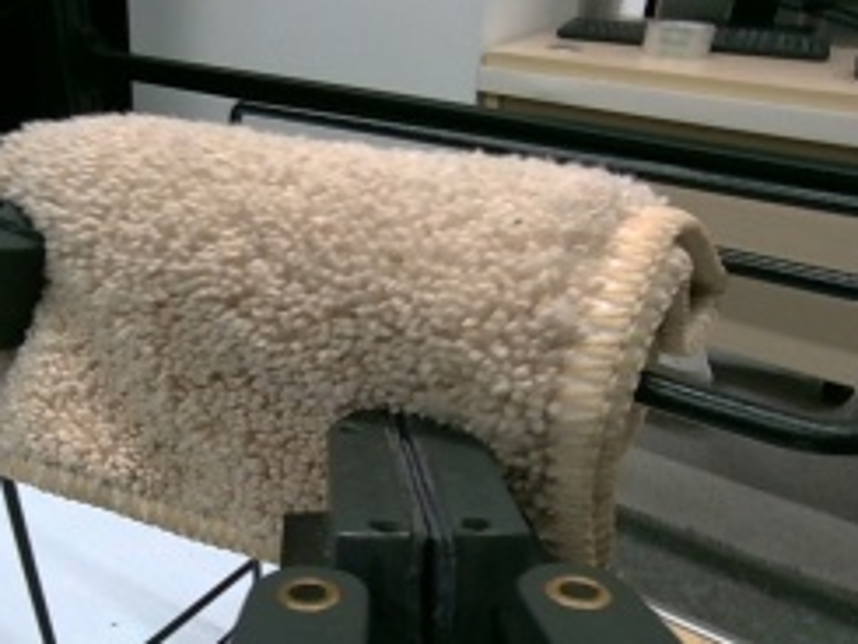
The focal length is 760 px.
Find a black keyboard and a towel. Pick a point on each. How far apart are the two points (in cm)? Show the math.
Black keyboard: at (796, 43), depth: about 120.4 cm
Towel: at (306, 278), depth: about 12.0 cm
Offset in the image plane: about 95.3 cm
Depth offset = 120.4 - 12.0 = 108.4 cm
Straight-line distance = sqrt(offset in the image plane^2 + depth offset^2) = sqrt(95.3^2 + 108.4^2) = 144.3 cm
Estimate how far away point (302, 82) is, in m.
1.141
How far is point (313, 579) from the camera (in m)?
0.070
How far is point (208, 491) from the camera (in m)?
0.134
